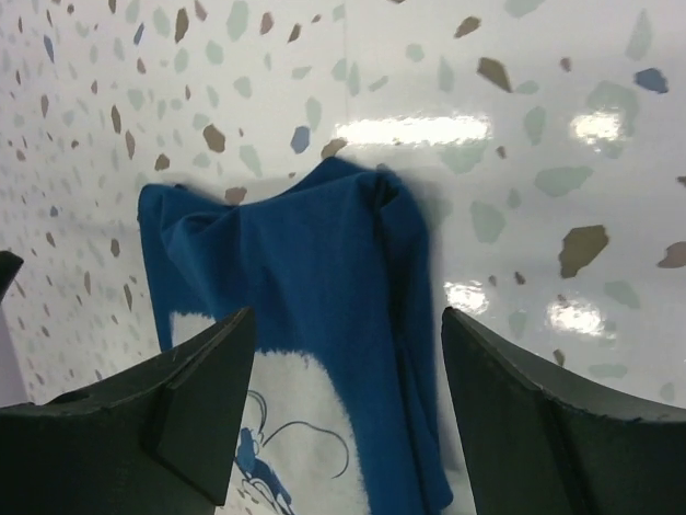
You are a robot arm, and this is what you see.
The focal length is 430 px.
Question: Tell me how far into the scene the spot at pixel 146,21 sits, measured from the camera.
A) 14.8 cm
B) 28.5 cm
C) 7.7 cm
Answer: B

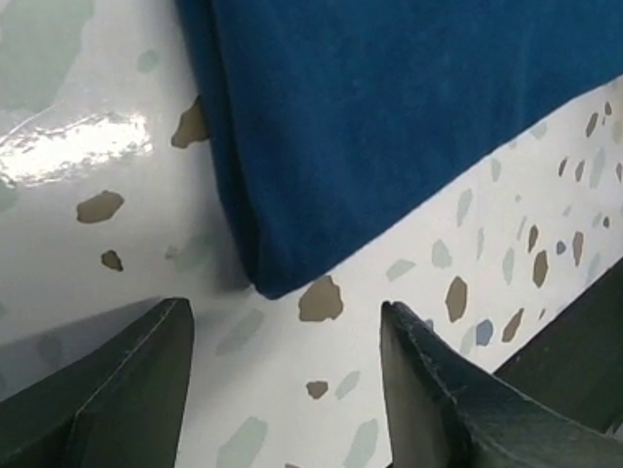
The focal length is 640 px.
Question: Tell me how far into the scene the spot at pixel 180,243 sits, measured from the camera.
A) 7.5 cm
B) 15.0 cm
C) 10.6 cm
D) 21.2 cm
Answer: B

